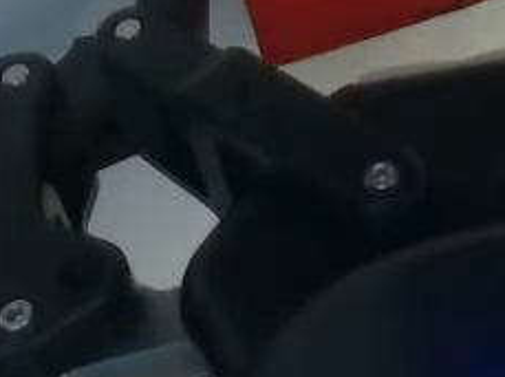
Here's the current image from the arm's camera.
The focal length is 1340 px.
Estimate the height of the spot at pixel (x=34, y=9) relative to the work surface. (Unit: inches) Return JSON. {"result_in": 0.0}
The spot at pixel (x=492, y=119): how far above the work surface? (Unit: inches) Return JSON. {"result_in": 5.2}
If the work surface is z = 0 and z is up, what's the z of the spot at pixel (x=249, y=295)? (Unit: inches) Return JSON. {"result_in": 5.8}
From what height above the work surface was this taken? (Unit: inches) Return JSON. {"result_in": 9.7}
